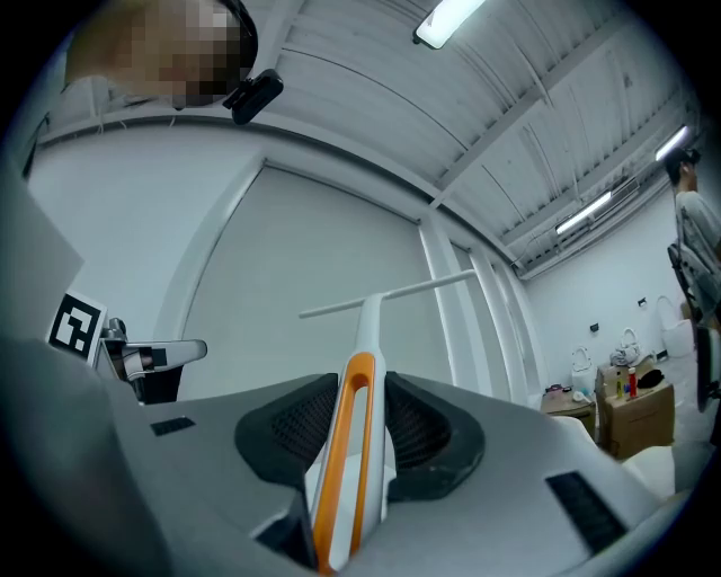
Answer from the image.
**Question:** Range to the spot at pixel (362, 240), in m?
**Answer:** 1.140 meters

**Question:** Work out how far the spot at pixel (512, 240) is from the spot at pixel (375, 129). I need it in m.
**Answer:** 2.545 meters

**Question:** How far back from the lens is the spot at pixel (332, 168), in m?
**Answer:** 1.159 meters

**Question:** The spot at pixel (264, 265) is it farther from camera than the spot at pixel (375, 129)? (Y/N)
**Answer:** N

